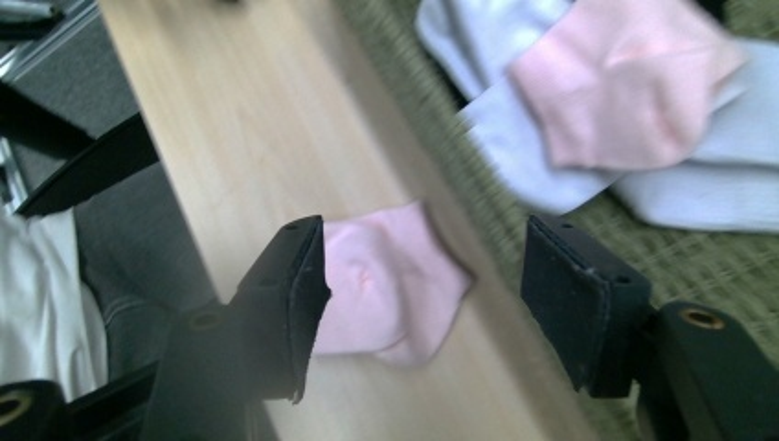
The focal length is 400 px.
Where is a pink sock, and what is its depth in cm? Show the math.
Position in the image: (386, 280)
Endpoints: (387, 361), (401, 205)
Apparent size = √((401 − 387)² + (361 − 205)²) = 157 px
Real size ≈ 9.7 cm
Depth = focal length × real size ÷ apparent size = 400 × 9.7 ÷ 157 = 24.7 cm
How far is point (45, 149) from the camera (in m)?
0.519
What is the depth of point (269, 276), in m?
0.074
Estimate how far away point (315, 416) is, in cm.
25.2
